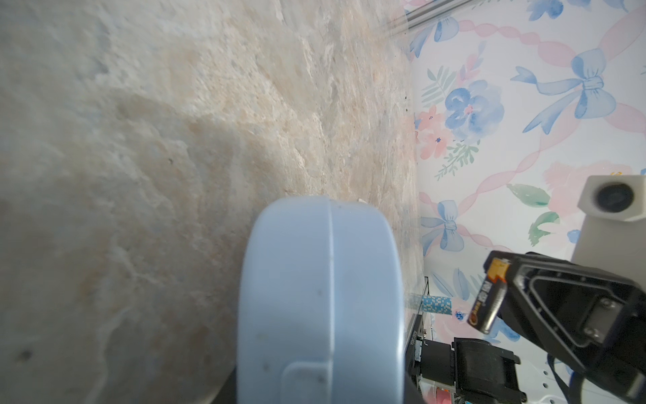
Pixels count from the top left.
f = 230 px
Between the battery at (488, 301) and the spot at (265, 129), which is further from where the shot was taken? The battery at (488, 301).
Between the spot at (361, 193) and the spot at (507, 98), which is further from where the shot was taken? The spot at (507, 98).
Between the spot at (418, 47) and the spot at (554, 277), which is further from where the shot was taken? The spot at (418, 47).
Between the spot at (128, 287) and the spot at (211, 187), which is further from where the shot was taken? The spot at (211, 187).
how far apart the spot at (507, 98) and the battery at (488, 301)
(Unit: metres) 0.662 meters.
